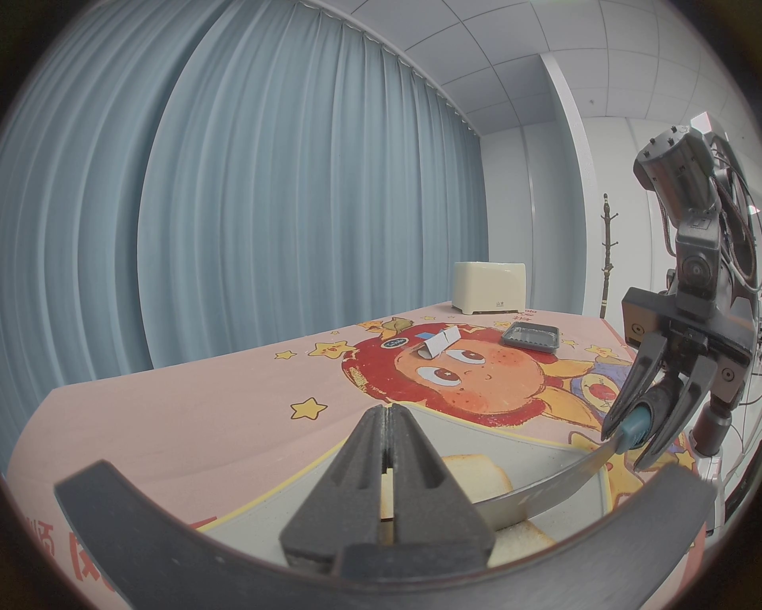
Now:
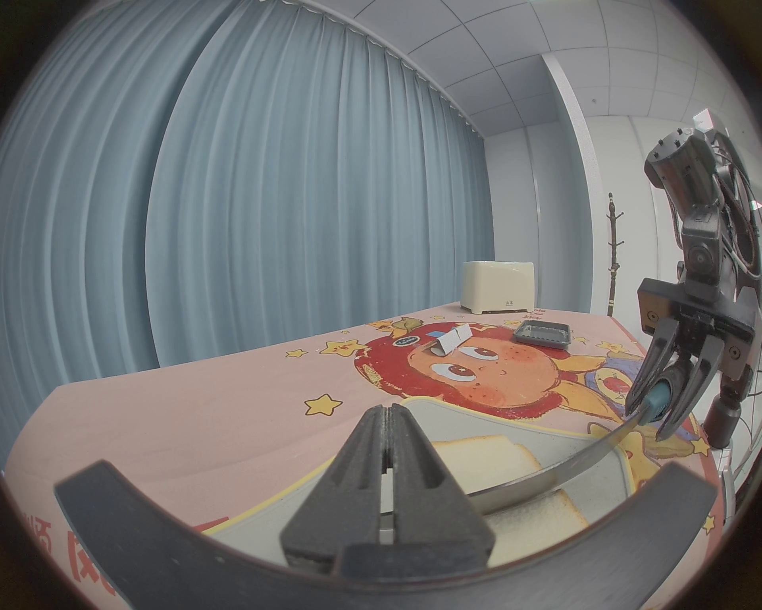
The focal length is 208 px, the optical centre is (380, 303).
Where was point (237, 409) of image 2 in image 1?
[225, 412]
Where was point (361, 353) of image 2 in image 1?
[349, 355]
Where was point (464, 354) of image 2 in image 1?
[450, 357]
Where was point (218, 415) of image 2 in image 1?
[207, 418]
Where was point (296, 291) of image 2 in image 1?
[288, 289]
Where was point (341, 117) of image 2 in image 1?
[335, 114]
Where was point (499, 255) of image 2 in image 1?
[493, 254]
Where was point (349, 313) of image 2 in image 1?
[342, 313]
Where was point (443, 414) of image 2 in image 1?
[426, 420]
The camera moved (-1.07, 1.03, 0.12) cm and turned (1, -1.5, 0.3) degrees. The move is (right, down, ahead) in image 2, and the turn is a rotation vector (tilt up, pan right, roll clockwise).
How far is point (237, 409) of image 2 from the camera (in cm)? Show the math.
Same point in image 1: (225, 412)
Lens distortion: too large to triangulate
Depth by eye: about 16.8 cm
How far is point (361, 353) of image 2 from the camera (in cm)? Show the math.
Same point in image 1: (349, 355)
Lens distortion: small
With the camera's turn undone = (349, 355) rotated by (-1, 1.5, -0.3) degrees = (355, 359)
Shift in x = 355 - 361 = -6 px, too small to triangulate
Depth by eye: about 32.9 cm
